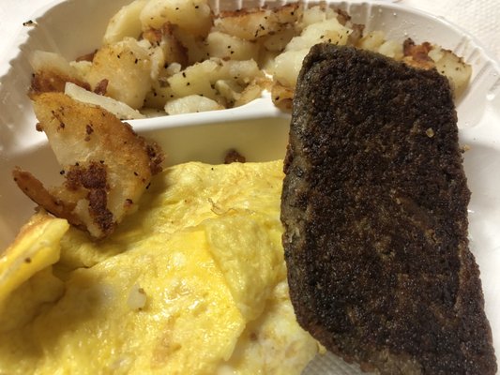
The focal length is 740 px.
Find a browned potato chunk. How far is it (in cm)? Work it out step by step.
Pixel: (91, 164)
Edge pixels: (53, 93), (119, 220)
Size in pixels = sqrt((119 - 53)^2 + (220 - 93)^2) = 143 px
Physical size ≈ 4.2 cm
Depth = focal length * physical size / size in pixels = 740 * 4.2 / 143 = 21.7 cm
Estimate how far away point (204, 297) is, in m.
0.199
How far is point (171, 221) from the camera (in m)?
0.225
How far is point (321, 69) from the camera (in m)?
0.212
